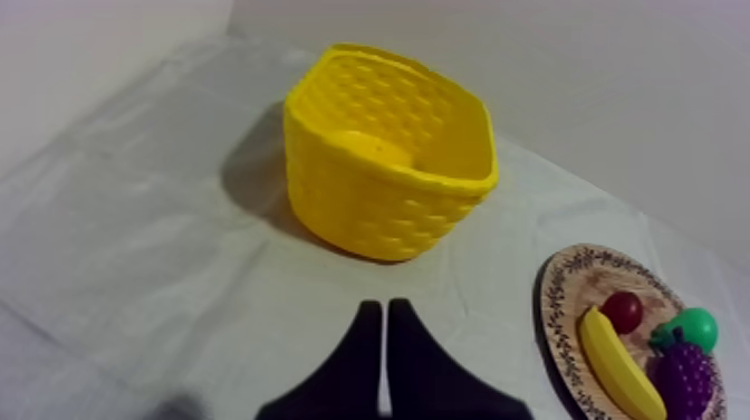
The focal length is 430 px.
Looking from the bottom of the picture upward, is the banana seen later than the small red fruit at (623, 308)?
No
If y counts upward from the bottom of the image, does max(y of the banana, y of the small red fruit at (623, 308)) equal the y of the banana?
No
